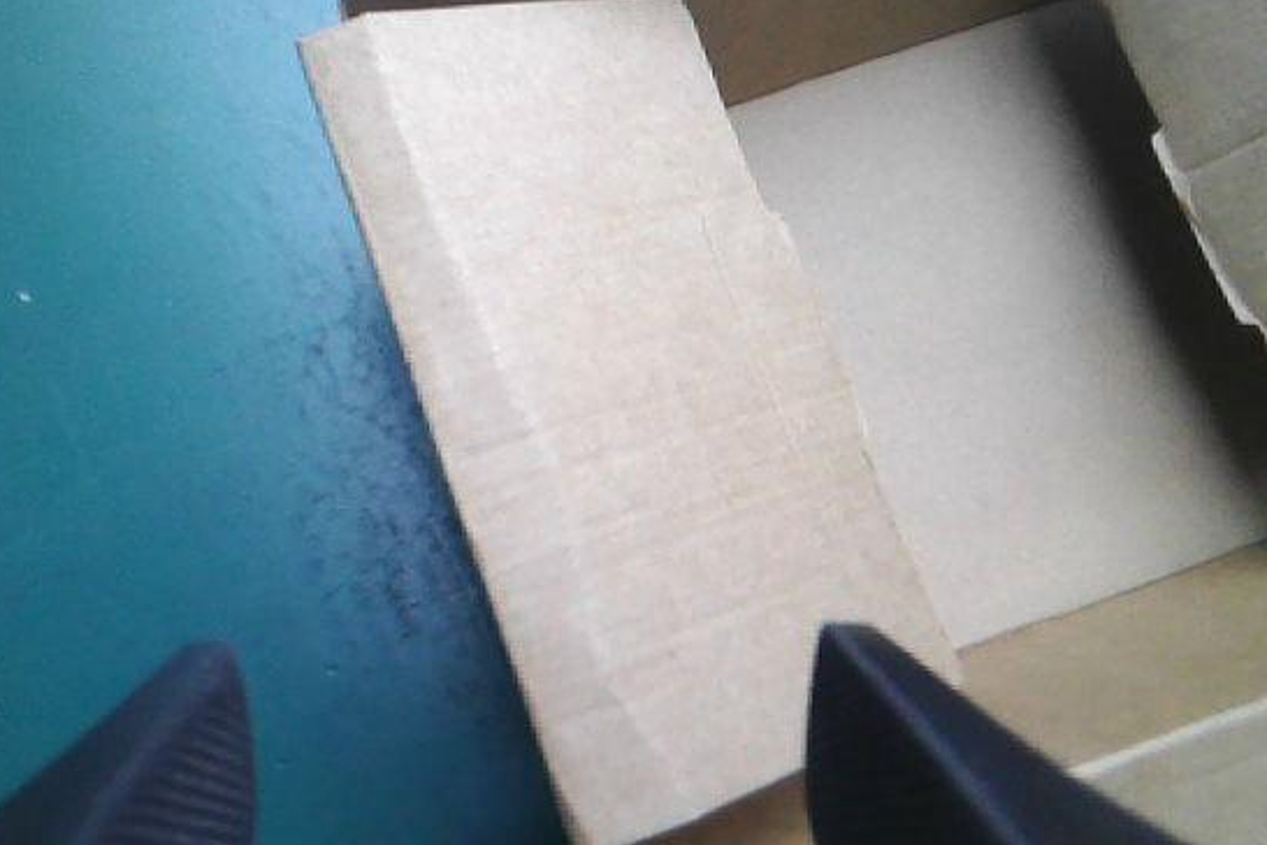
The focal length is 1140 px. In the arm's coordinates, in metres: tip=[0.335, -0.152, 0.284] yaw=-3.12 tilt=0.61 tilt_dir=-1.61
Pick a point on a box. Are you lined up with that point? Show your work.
Box: at (873, 340)
Where the gripper would land if lowered straight down: (493, 712)
Error right in the picture: about 0.111 m
Error up in the picture: about 0.102 m
Picture right, in the arm's axes = (cos(yaw), sin(yaw)) = (cos(-3.12), sin(-3.12)) = (-1.000, -0.022)
Picture up, in the arm's axes = (-sin(yaw), cos(yaw)) = (0.022, -1.000)
Move = error right * picture right + error up * picture up = 0.111 * (-1.000, -0.022) + 0.102 * (0.022, -1.000) = (-0.109, -0.104) m
Target = tip + move = (0.335, -0.152) + (-0.109, -0.104) = (0.226, -0.256) m
Length of the move = sqrt((-0.109)^2 + (-0.104)^2) = 0.151 m
Lined up (within 0.02 m)? 0.151 >= 0.02, so no
